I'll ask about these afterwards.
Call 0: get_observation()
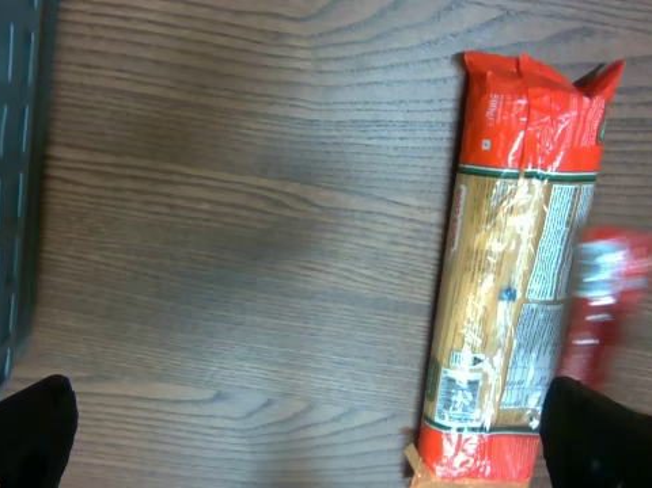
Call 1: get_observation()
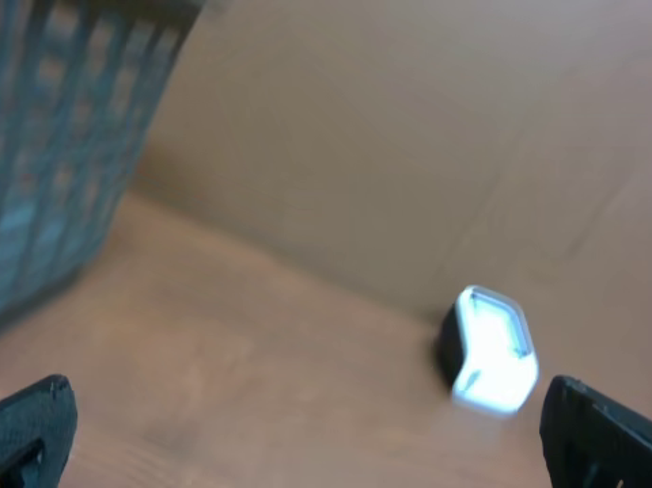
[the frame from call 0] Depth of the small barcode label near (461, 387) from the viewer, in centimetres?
~30.1 centimeters
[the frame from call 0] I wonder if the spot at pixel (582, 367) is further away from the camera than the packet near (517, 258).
yes
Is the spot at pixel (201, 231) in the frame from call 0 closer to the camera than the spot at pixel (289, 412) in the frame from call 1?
yes
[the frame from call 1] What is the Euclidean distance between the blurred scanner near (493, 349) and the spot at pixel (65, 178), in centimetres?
~45.8 centimeters
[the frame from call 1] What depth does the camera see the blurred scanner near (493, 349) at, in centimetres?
~51.0 centimeters
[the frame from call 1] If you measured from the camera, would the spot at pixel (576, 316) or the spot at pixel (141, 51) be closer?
the spot at pixel (141, 51)
